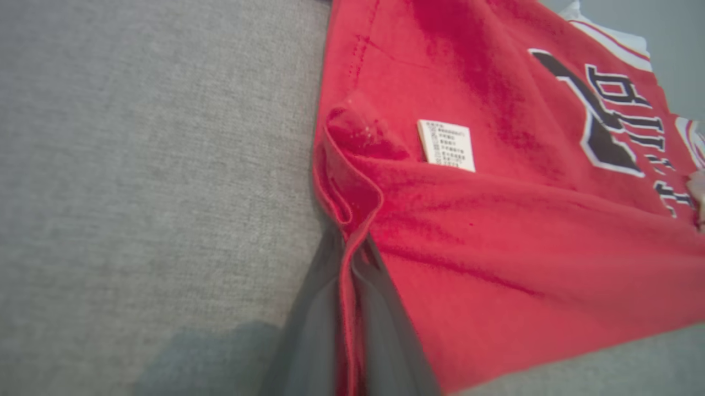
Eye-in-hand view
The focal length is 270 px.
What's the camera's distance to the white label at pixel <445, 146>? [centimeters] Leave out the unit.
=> 11
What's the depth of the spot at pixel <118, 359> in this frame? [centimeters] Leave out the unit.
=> 6
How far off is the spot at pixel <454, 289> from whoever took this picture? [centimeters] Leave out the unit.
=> 10
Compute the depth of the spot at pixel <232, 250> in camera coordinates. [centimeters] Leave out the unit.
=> 8
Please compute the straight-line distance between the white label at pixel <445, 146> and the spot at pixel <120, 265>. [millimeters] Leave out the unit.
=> 120
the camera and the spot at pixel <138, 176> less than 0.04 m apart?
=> no
